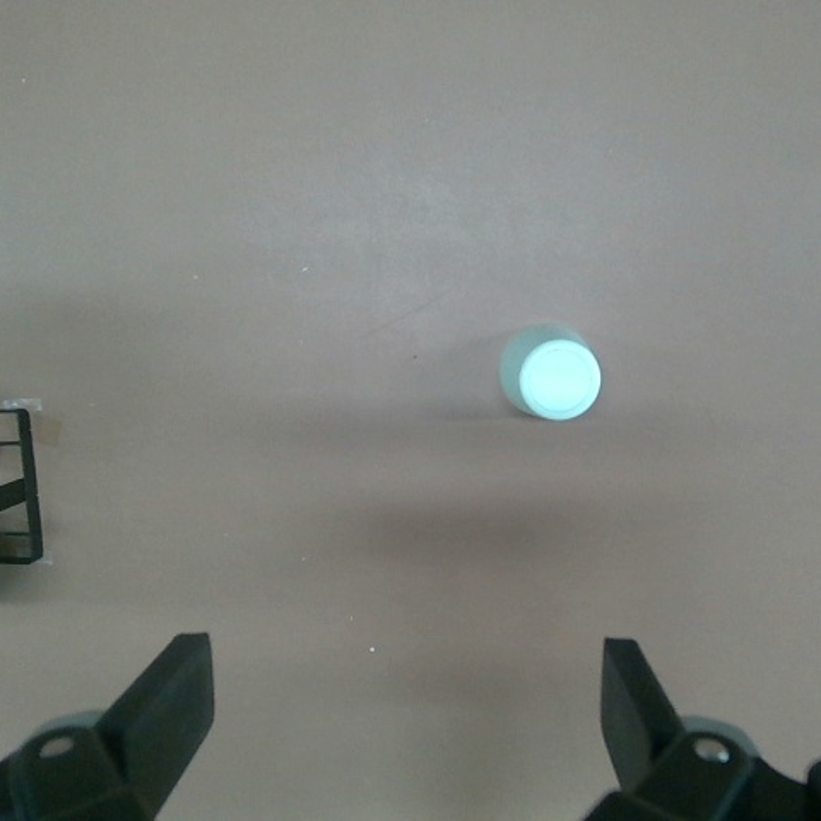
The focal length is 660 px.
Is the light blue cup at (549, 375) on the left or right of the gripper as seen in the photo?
right
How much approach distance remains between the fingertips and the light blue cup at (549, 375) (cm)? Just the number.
29.3
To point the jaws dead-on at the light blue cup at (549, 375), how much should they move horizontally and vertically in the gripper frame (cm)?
7.6 to the right / 5.2 up
